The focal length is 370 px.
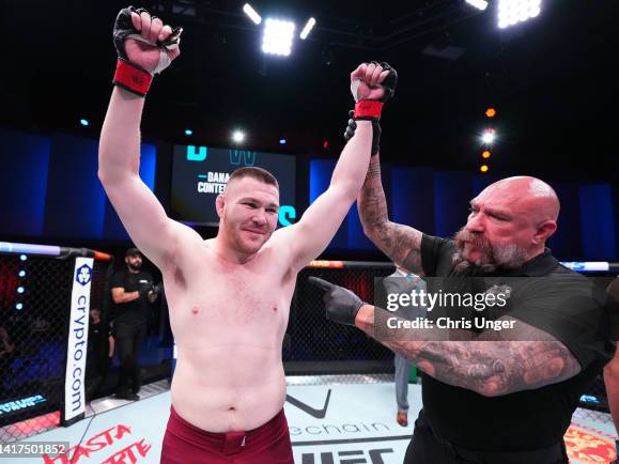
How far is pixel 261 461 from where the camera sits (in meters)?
1.49

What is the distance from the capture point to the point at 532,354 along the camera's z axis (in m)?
1.22

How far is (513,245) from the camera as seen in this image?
1.55 meters

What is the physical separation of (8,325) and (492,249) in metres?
7.75

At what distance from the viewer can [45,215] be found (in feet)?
26.3

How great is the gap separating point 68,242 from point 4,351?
14.4ft

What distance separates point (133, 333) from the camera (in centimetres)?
475

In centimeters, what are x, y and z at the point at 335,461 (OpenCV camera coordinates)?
(22, 192, 307)

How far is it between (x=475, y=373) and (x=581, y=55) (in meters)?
8.23

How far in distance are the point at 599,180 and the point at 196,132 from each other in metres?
11.1

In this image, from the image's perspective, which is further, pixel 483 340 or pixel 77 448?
pixel 77 448

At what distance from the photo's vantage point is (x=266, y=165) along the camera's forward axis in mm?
8635

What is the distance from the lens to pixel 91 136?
28.1ft

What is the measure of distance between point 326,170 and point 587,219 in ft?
25.2

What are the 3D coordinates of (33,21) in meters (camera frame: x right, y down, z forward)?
(-4.98, -3.79, 6.70)

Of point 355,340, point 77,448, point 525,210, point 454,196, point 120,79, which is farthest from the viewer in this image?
point 454,196

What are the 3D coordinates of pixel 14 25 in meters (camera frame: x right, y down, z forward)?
(-5.39, -3.78, 6.80)

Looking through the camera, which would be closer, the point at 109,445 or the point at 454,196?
the point at 109,445

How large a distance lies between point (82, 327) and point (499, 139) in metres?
10.3

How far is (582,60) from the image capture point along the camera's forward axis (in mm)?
7035

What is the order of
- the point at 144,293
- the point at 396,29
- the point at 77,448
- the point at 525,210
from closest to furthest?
the point at 525,210 → the point at 77,448 → the point at 144,293 → the point at 396,29

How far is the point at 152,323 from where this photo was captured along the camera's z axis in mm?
9781

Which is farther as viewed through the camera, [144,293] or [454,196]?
[454,196]
